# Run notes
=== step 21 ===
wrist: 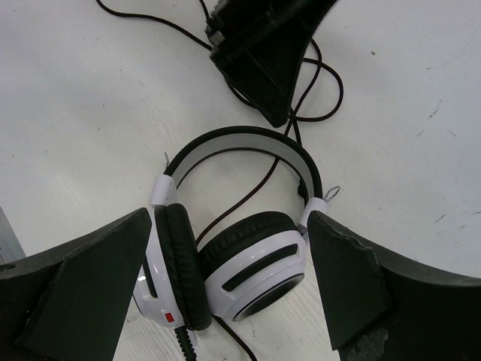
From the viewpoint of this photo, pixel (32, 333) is 67 mm away.
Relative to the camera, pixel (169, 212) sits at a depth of 220 mm.
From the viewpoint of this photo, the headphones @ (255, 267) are 201 mm away.
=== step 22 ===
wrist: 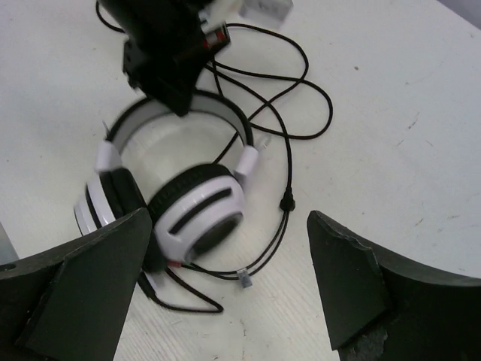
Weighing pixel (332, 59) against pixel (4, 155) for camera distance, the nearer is pixel (4, 155).
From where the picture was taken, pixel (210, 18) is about 242 mm away.
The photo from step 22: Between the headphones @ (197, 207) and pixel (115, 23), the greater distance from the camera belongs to pixel (115, 23).
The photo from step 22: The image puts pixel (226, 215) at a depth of 232 mm.
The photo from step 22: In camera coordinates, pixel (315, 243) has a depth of 139 mm.
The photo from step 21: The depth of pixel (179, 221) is 216 mm.
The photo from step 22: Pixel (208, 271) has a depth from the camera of 300 mm.
